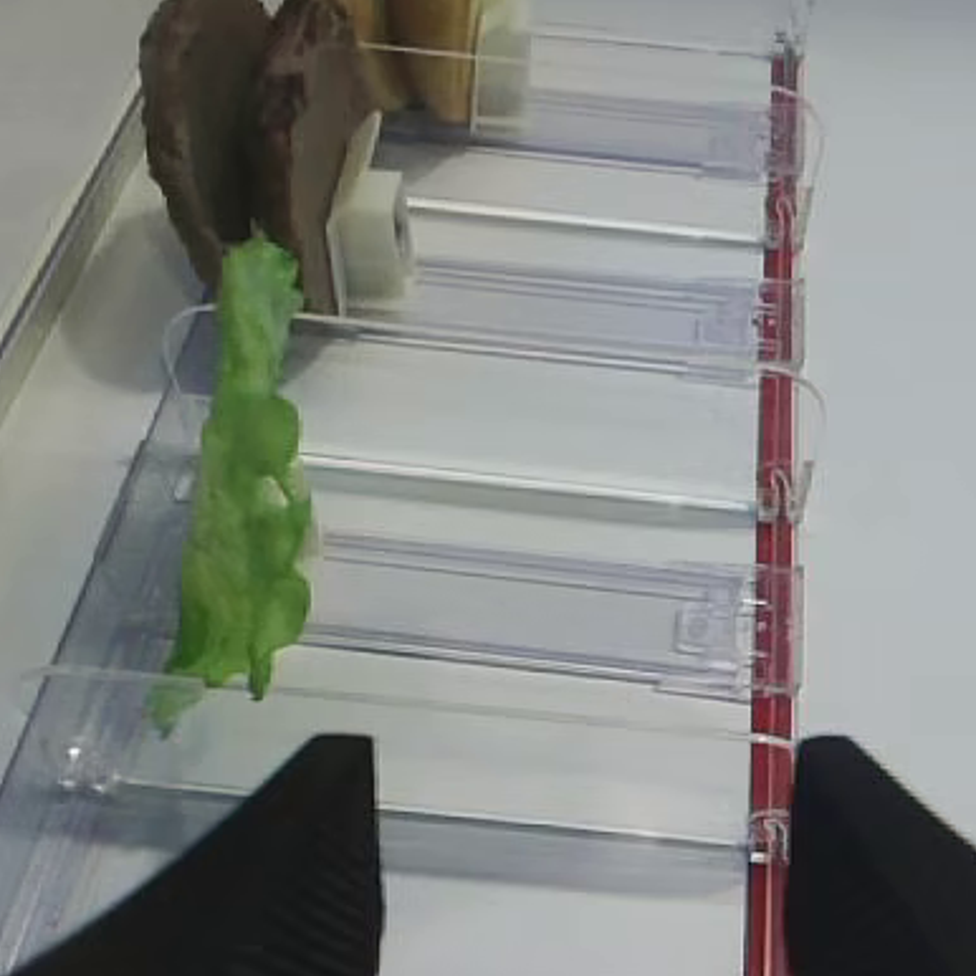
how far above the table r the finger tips approximately 167mm
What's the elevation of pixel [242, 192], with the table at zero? approximately 59mm
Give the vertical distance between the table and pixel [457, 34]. approximately 56mm
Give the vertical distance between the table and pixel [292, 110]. approximately 86mm
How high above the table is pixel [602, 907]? approximately 0mm
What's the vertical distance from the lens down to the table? approximately 281mm
